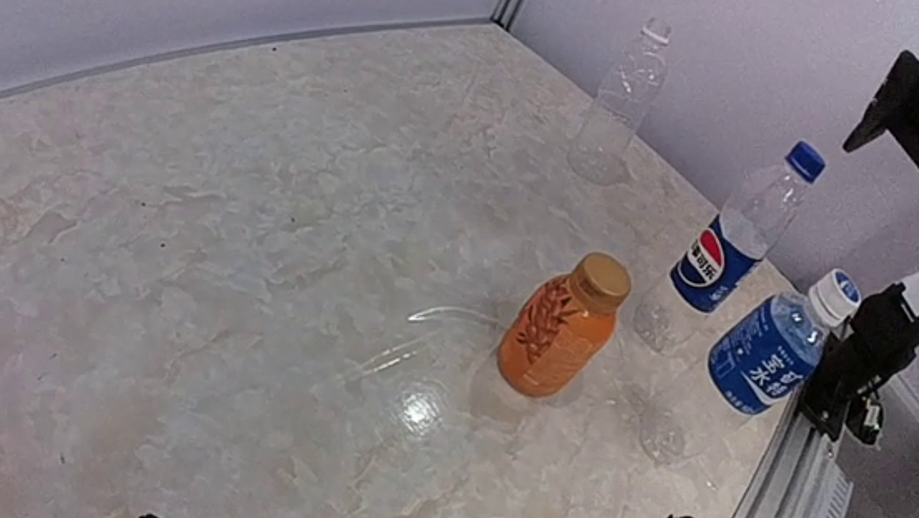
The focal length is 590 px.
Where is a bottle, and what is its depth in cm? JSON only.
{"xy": [568, 320], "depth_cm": 38.4}
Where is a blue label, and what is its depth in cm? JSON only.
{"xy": [711, 267], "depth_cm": 45.1}
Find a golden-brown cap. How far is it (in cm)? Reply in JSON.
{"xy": [601, 278], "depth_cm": 37.2}
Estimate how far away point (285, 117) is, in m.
0.57
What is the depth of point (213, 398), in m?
0.36
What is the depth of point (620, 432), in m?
0.44
